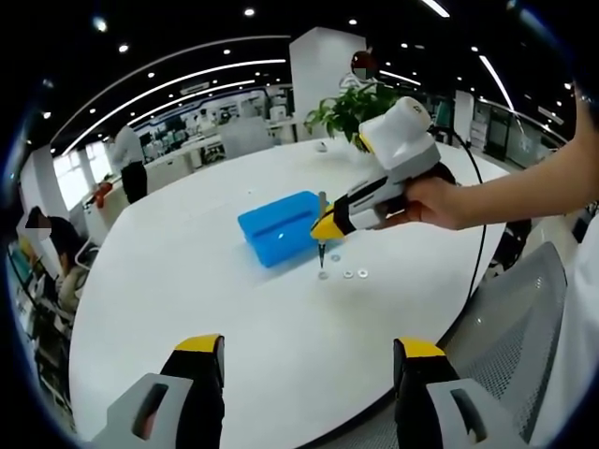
Can you tell how far point x=322, y=135 is from the camera? (in cm) Format: JSON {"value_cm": 263.9}
Of point x=395, y=217 and point x=265, y=141, which is a longer way from the camera? Format: JSON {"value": "point x=265, y=141"}
Please tell me the depth of point x=283, y=340 as seen from the camera. (in cm) Format: JSON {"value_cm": 22.8}
Estimate the distance between the camera and point x=196, y=266. (in cm) Format: JSON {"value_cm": 34.5}
Next, the distance between point x=262, y=275 and point x=322, y=135. (in cm) Format: JSON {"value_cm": 285.3}
Please tell me whether point x=246, y=250 or point x=262, y=275 is farther from the camera. Format: JSON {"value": "point x=246, y=250"}
What is the direct line distance between point x=395, y=217 and point x=196, y=266? (in cm) Format: JSON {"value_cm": 36.2}
